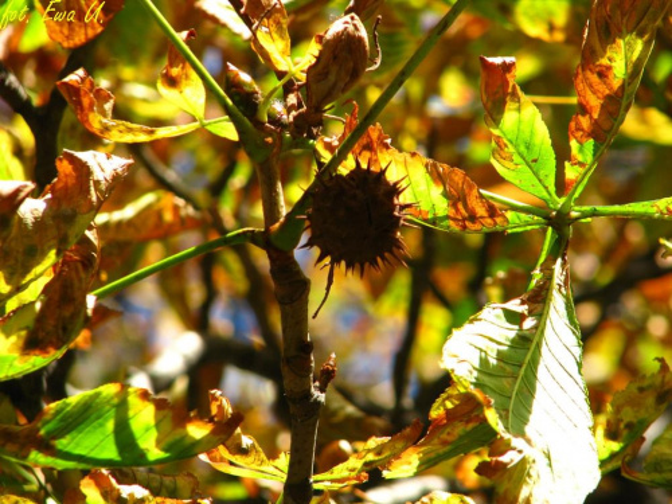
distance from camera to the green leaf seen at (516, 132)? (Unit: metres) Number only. 0.680
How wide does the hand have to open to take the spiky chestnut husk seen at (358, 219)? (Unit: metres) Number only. 0.050
